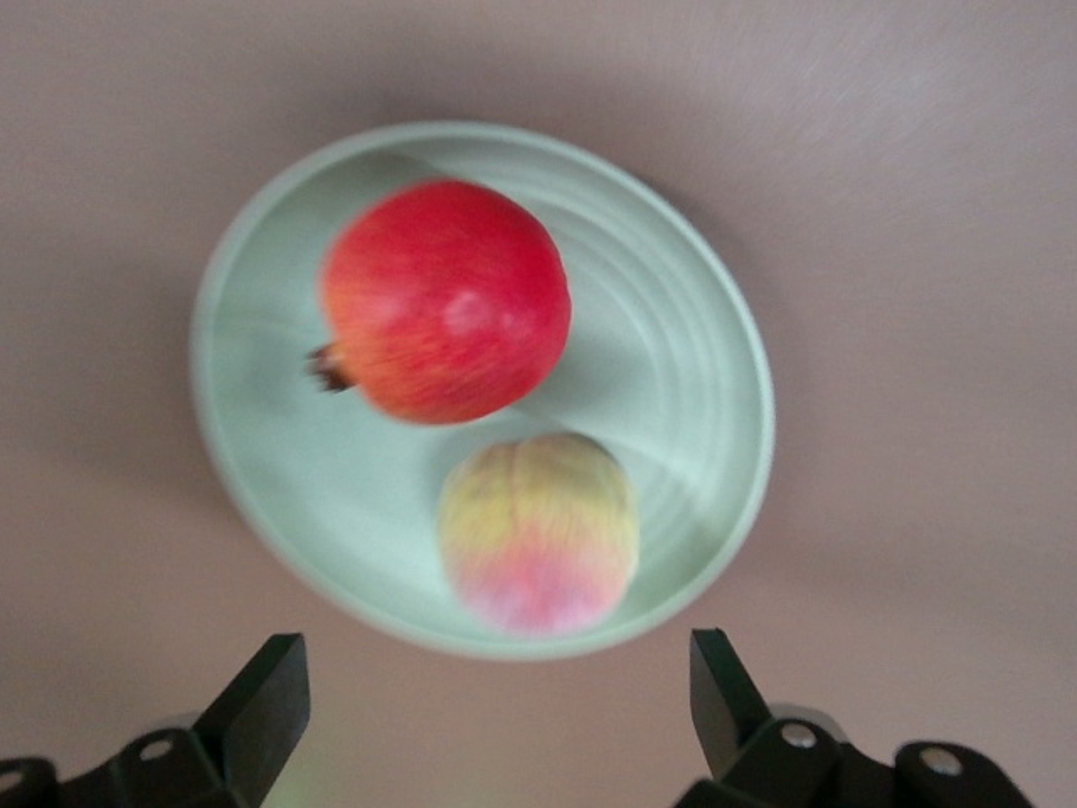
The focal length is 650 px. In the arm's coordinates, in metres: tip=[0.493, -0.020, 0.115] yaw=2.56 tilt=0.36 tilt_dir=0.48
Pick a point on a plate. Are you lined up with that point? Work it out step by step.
Plate: at (660, 377)
Where the gripper would land: (550, 478)
Gap right in the image ≈ 0.037 m
Gap up in the image ≈ 0.029 m
Image right, in the arm's axes = (cos(yaw), sin(yaw)) = (cos(2.56), sin(2.56)) = (-0.836, 0.549)
Image up, in the arm's axes = (-sin(yaw), cos(yaw)) = (-0.549, -0.836)
Move = gap right · image right + gap up · image up = 0.037 · (-0.836, 0.549) + 0.029 · (-0.549, -0.836) = (-0.047, -0.004) m
New position = tip + move = (0.493, -0.020) + (-0.047, -0.004) = (0.446, -0.024) m
Distance to move = √((-0.047)² + (-0.004)²) = 0.047 m
Lined up (within 0.02 m)? 0.047 ≥ 0.02, so no
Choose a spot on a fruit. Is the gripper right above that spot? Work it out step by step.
Fruit: at (446, 303)
Where the gripper would land: (550, 478)
Gap right in the image ≈ -0.024 m
Gap up in the image ≈ 0.073 m
Image right, in the arm's axes = (cos(yaw), sin(yaw)) = (cos(2.56), sin(2.56)) = (-0.836, 0.549)
Image up, in the arm's axes = (-sin(yaw), cos(yaw)) = (-0.549, -0.836)
Move = gap right · image right + gap up · image up = -0.024 · (-0.836, 0.549) + 0.073 · (-0.549, -0.836) = (-0.020, -0.074) m
New position = tip + move = (0.493, -0.020) + (-0.020, -0.074) = (0.473, -0.094) m
Distance to move = √((-0.020)² + (-0.074)²) = 0.077 m
Lined up (within 0.02 m)? 0.077 ≥ 0.02, so no
